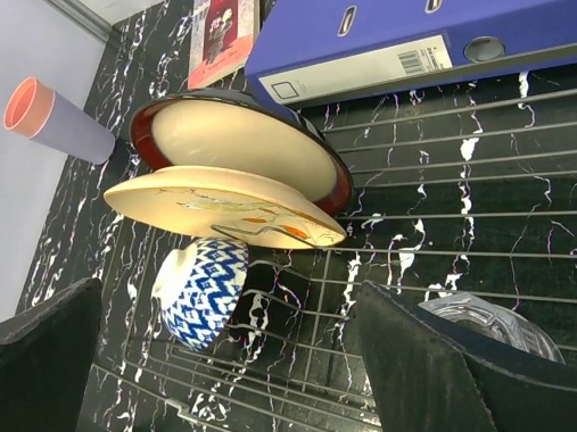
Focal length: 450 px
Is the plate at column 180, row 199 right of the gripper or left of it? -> left
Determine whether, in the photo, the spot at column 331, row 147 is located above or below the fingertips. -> above
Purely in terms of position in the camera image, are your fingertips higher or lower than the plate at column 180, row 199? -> lower
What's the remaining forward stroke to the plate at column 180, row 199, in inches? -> about 7.7 inches
